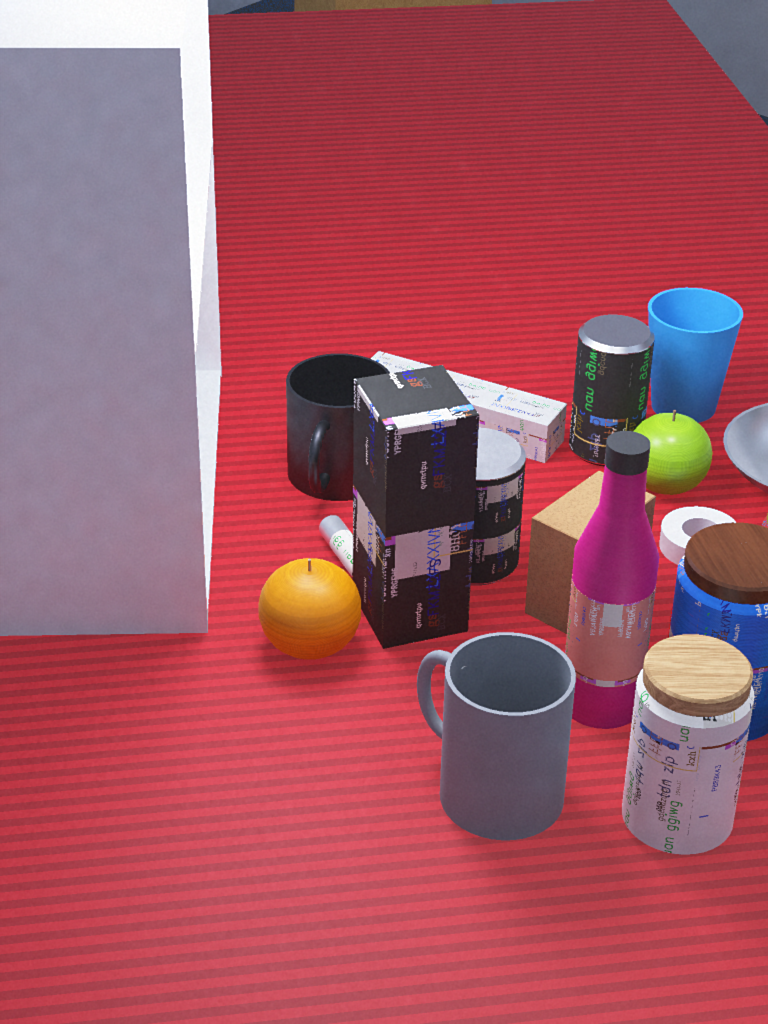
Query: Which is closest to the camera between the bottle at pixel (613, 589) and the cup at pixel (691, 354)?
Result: Comparing the bottle at pixel (613, 589) and the cup at pixel (691, 354), the smaller distance from the camera belongs to the bottle.
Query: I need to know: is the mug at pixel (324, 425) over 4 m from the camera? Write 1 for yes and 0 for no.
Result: 0
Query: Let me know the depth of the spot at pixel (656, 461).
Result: Measured from the camera, the spot at pixel (656, 461) is 1.61 m away.
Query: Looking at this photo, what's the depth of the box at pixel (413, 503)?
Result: From the viewpoint of this photo, the box at pixel (413, 503) is 1.39 m away.
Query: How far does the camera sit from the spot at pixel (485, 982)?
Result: The distance between the camera and the spot at pixel (485, 982) comes out to 1.19 m.
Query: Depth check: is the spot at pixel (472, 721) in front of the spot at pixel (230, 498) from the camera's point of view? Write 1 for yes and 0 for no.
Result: 1
